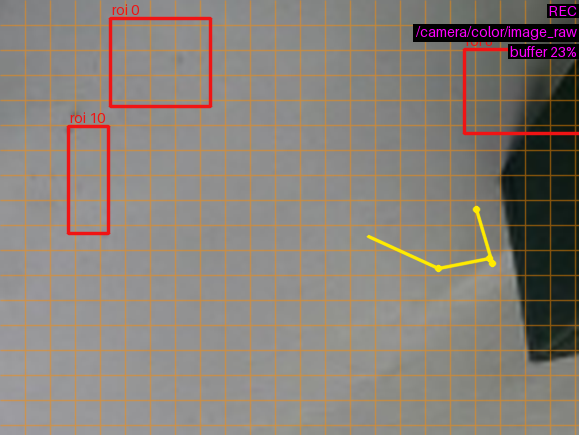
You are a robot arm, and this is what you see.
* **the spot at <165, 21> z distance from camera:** 9.2 centimetres
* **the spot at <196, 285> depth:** 10.3 centimetres
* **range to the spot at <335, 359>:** 10.8 centimetres
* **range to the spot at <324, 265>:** 10.4 centimetres
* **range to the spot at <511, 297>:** 10.8 centimetres
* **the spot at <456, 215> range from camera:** 10.4 centimetres
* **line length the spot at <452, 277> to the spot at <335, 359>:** 1.7 centimetres
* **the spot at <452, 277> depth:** 10.6 centimetres
